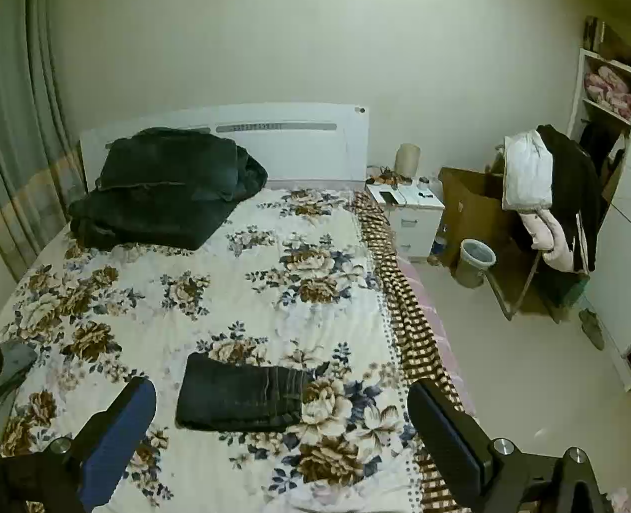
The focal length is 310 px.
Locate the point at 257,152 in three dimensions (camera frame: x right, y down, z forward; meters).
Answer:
(-0.310, -0.591, 1.631)

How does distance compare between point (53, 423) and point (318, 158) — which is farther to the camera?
point (318, 158)

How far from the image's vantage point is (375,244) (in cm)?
128.0

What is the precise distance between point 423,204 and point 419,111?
586 mm

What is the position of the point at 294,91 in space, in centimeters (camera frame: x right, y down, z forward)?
(-9.1, -92.1, 152.6)

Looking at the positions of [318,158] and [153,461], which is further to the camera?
[318,158]

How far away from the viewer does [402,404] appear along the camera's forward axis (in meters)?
0.732

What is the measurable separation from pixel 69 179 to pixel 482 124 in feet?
8.693

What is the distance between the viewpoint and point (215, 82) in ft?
4.672

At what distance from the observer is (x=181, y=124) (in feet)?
4.938

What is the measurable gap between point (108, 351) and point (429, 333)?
1034mm

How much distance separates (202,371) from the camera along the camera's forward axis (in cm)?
76.4

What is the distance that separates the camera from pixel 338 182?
5.732 ft

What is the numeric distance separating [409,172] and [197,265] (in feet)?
4.604

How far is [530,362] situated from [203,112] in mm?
2374

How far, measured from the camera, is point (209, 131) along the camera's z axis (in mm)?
1550

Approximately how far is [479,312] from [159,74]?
2.328 metres

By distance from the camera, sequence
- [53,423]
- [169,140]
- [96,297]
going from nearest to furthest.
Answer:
[53,423], [96,297], [169,140]

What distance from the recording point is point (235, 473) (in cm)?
56.3

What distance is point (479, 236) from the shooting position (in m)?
1.780

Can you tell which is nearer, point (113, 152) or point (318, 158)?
point (113, 152)

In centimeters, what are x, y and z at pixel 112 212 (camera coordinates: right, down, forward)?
(-86.9, -21.6, 110.8)

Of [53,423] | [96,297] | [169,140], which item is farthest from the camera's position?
[169,140]
